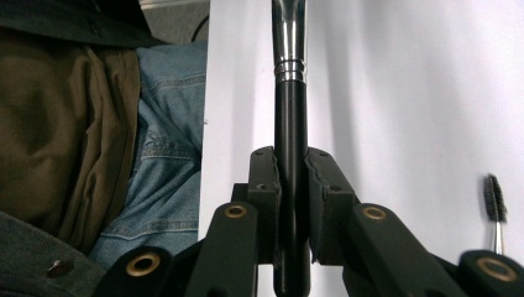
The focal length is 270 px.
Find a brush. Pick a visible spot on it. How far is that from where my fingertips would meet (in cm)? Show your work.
Where the fingertips would meet: at (283, 164), depth: about 11.2 cm
Brush: at (496, 207), depth: about 14.7 cm
Ahead = object depth - fingertip depth = 14.7 - 11.2 = 3.5 cm
Right of the fingertips: about 12.1 cm
Down from the fingertips: about 2.6 cm
Distance = sqrt(ahead^2 + right^2 + down^2) = sqrt(3.5^2 + 12.1^2 + 2.6^2) = 12.9 cm
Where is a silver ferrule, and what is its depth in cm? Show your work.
Position in the image: (286, 55)
Edge pixels: (273, 41), (304, 40)
Size in pixels = sqrt((304 - 273)^2 + (41 - 40)^2) = 31 px
Real size: about 1.1 cm
Distance from the camera = focal length * real size / size in pixels = 270 * 1.1 / 31 = 9.6 cm
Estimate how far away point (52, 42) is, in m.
0.287
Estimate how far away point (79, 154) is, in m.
0.256
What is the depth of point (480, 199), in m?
0.154
